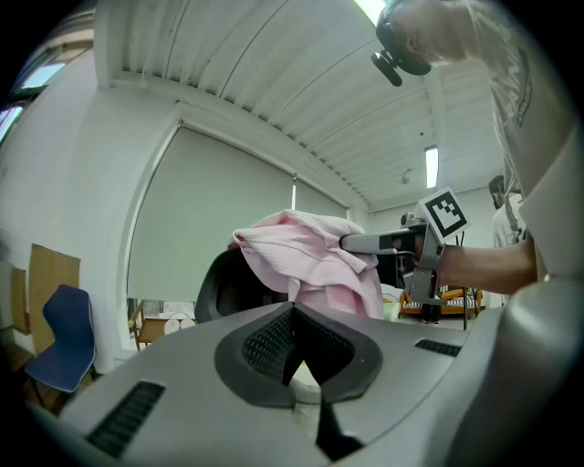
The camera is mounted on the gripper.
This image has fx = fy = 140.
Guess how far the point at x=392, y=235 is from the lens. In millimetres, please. 172 mm
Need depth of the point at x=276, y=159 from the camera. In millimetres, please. 1822 mm
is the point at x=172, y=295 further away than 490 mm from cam yep
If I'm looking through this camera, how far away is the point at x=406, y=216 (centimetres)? 19.9 cm
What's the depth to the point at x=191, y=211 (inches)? 45.0 in
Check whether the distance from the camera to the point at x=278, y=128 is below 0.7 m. nope
